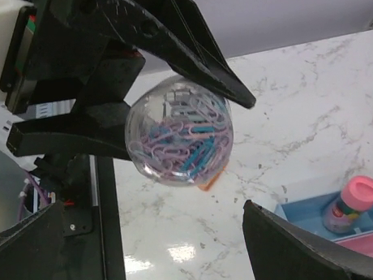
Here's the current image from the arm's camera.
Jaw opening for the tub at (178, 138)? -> Around 6.2cm across.
